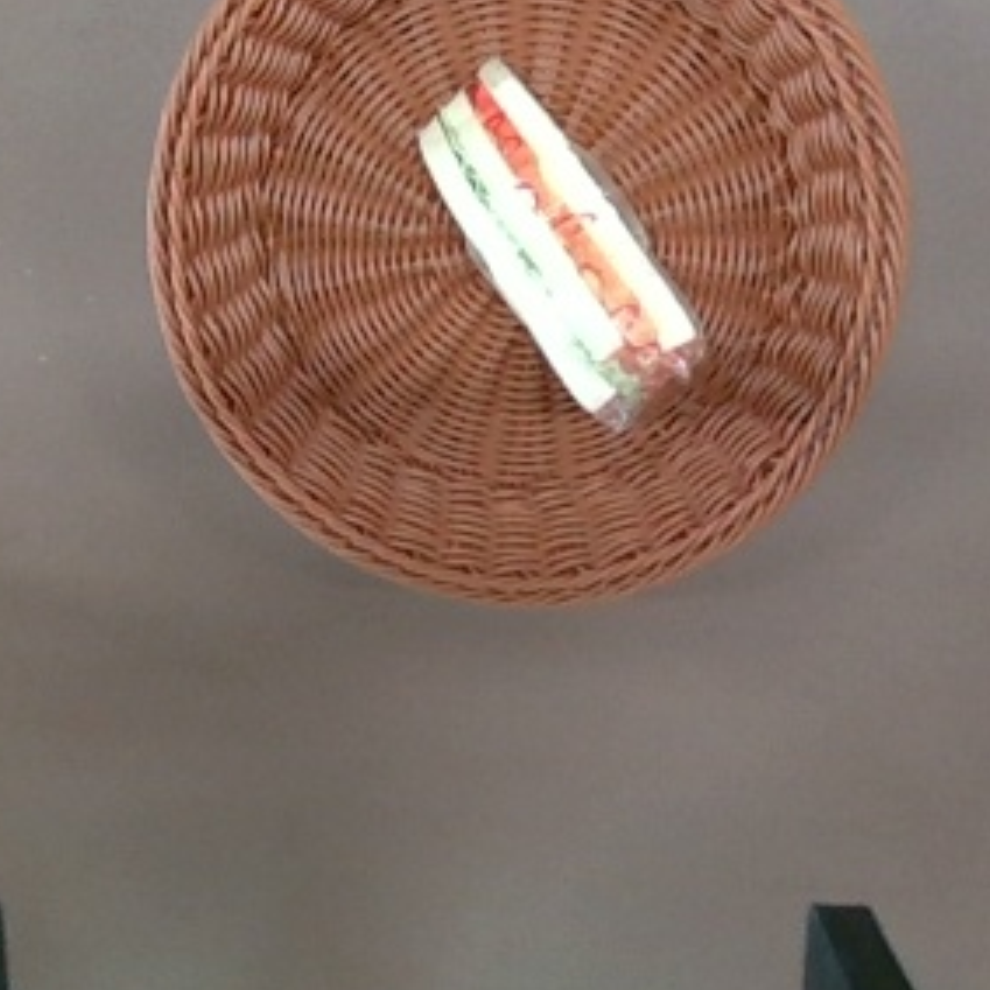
Prompt: If you could just squeeze the sandwich through an opening, would the basket at <299, 334> make it through that same opening?
Response: no

Prompt: If the robot was trying to centre the basket at <299, 334>, did its aim overshoot to the right?
Response: yes

Prompt: Would making a life-size cutout of the sandwich as large as the basket at <299, 334> really is require scaling it down?
Response: no

